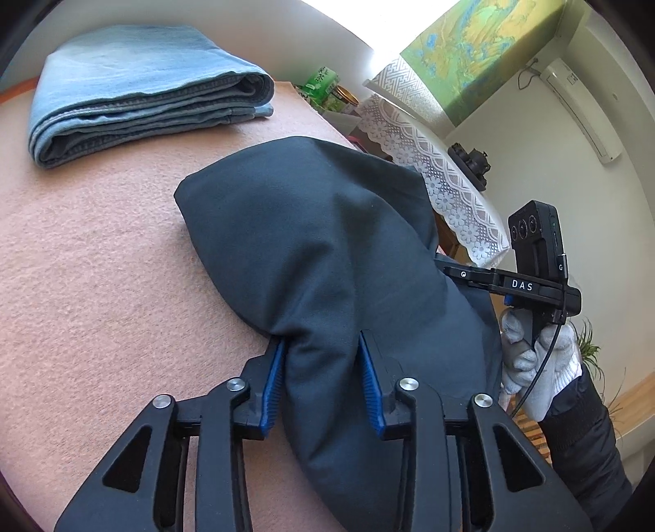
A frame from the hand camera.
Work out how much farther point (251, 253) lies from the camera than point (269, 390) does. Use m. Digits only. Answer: 0.032
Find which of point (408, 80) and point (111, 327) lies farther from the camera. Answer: point (408, 80)
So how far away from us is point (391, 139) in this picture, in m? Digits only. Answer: 0.757
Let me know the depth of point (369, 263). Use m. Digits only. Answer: 0.137
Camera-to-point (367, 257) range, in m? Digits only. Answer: 0.136
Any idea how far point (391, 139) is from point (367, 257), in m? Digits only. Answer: 0.789
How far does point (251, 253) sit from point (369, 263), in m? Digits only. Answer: 0.064
